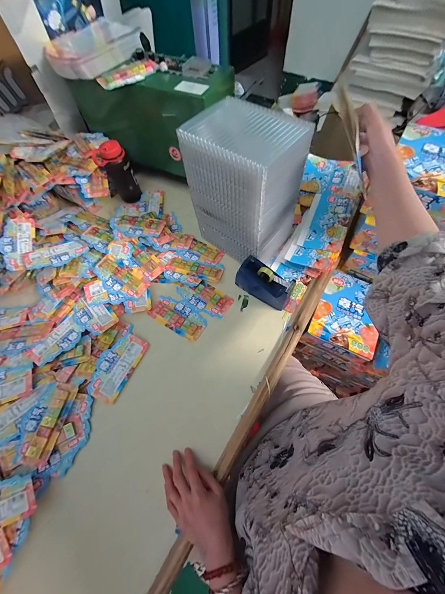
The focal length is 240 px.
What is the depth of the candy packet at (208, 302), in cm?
61.4
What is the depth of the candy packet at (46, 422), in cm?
48.7
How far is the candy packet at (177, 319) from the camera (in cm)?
59.5
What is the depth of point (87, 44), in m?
0.585
